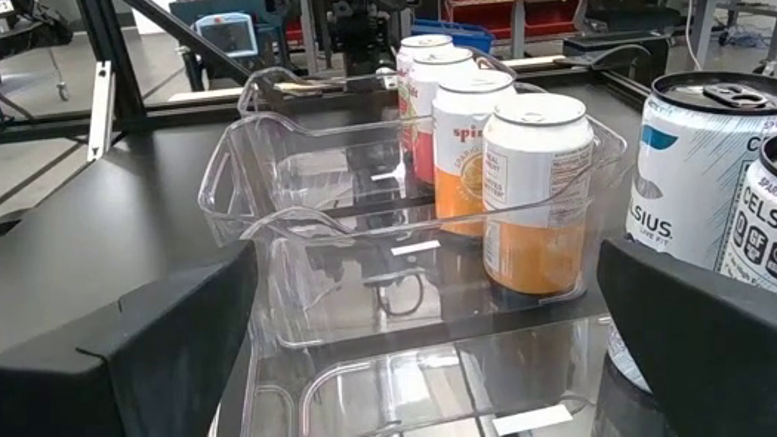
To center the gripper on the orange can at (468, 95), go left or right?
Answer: Right, judging by the image.
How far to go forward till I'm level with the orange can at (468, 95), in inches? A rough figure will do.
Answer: Looks like 9 inches.
